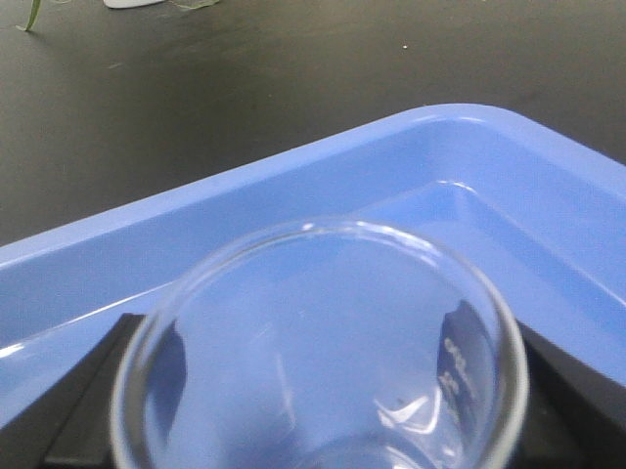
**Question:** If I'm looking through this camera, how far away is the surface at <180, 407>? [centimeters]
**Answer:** Its depth is about 9.8 cm.

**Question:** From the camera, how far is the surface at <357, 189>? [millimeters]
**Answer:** Looks like 206 mm.

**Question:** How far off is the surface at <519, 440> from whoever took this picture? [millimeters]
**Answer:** Somewhere near 73 mm.

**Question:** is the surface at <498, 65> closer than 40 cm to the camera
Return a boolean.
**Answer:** True

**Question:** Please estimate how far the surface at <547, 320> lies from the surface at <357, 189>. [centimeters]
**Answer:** I'd say 8.7 cm.

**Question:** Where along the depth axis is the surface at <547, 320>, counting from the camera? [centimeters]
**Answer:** Estimated at 16.0 cm.

